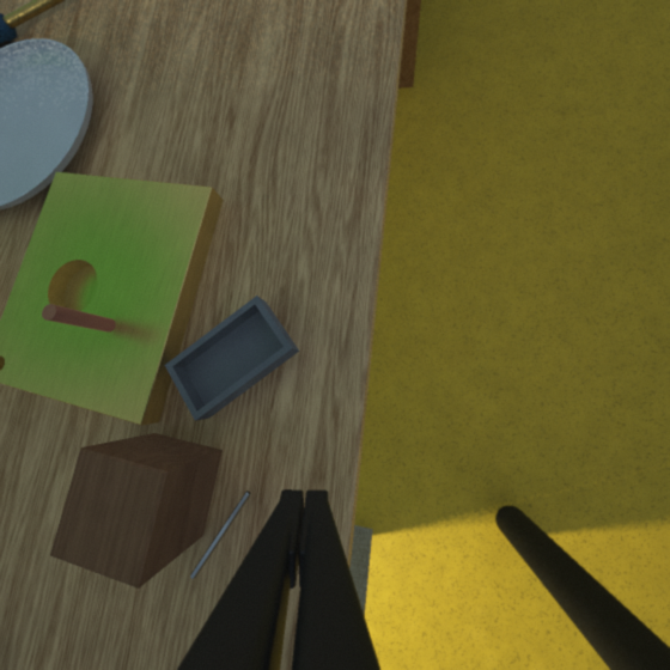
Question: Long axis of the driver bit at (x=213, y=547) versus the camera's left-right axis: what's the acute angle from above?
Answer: around 56 deg

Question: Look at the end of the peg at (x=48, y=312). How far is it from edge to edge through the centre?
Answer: around 0.9 centimetres

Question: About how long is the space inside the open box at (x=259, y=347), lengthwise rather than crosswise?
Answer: around 6.1 centimetres

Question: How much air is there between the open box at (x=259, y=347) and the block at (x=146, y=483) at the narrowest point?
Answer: around 1.5 centimetres

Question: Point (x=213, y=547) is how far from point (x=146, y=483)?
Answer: around 6.3 centimetres

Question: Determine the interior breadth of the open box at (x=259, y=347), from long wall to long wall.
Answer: around 3.1 centimetres

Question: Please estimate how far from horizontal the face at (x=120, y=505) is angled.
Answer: around 0 deg

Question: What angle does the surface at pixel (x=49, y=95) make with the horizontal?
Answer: around 0 deg

